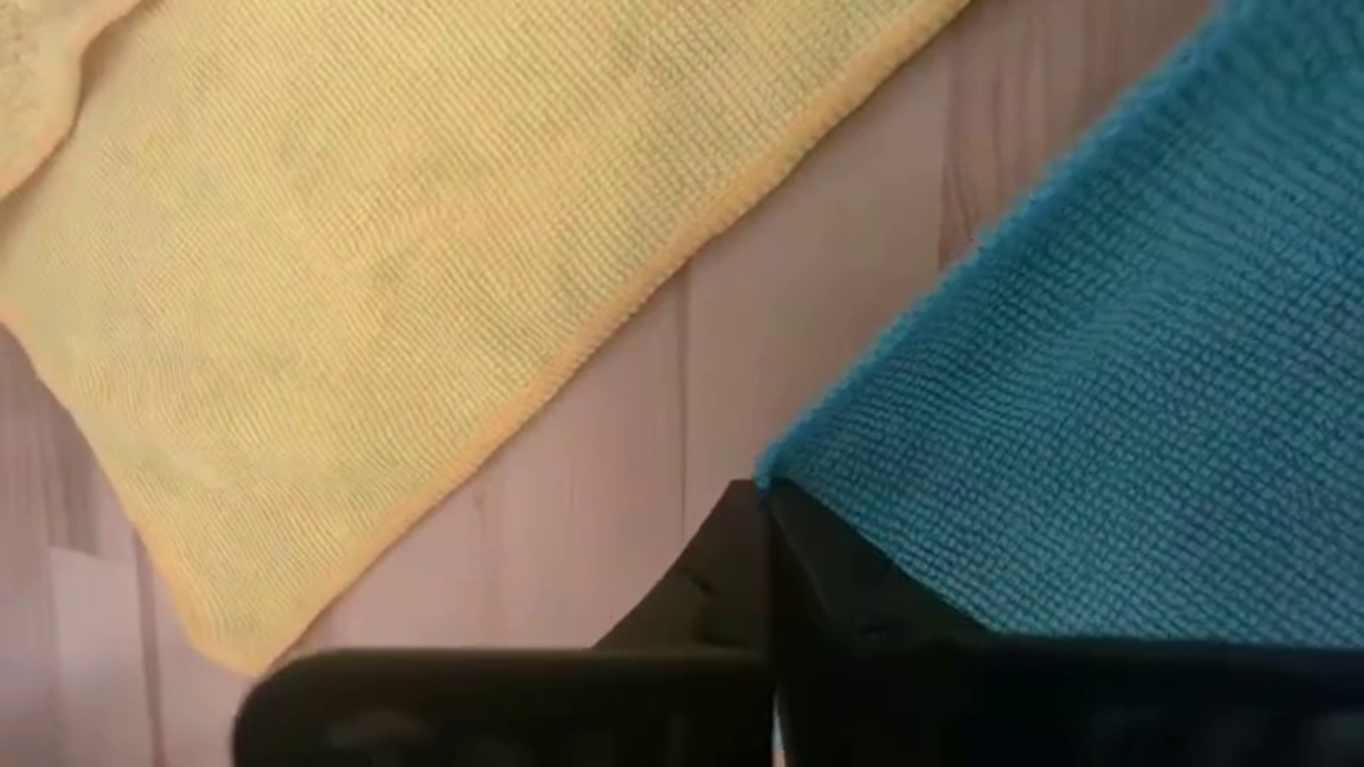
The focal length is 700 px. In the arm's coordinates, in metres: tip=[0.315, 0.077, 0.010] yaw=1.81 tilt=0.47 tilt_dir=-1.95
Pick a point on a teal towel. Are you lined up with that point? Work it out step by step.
Teal towel: at (1081, 439)
Where the gripper would land: (777, 485)
Offset right in the image ≈ 0.047 m
Offset up in the image ≈ 0.011 m
Image right, in the arm's axes = (cos(yaw), sin(yaw)) = (cos(1.81), sin(1.81)) = (-0.237, 0.972)
Image up, in the arm's axes = (-sin(yaw), cos(yaw)) = (-0.972, -0.237)
Move = offset right × image right + offset up × image up = 0.047 × (-0.237, 0.972) + 0.011 × (-0.972, -0.237) = (-0.022, 0.043) m
Goal = tip + move = (0.315, 0.077) + (-0.022, 0.043) = (0.293, 0.120) m
Distance to move = √((-0.022)² + 0.043²) = 0.048 m
Lined up (within 0.02 m)? 0.048 ≥ 0.02, so no
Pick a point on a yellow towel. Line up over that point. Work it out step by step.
Yellow towel: at (371, 194)
Where the gripper would land: (777, 485)
Offset right in the image ≈ -0.093 m
Offset up in the image ≈ 0.057 m
Image right, in the arm's axes = (cos(yaw), sin(yaw)) = (cos(1.81), sin(1.81)) = (-0.237, 0.972)
Image up, in the arm's axes = (-sin(yaw), cos(yaw)) = (-0.972, -0.237)
Move = offset right × image right + offset up × image up = -0.093 × (-0.237, 0.972) + 0.057 × (-0.972, -0.237) = (-0.033, -0.104) m
Goal = tip + move = (0.315, 0.077) + (-0.033, -0.104) = (0.282, -0.027) m
Distance to move = √((-0.033)² + (-0.104)²) = 0.109 m
Lined up to begin with (within 0.02 m)? 0.109 ≥ 0.02, so no
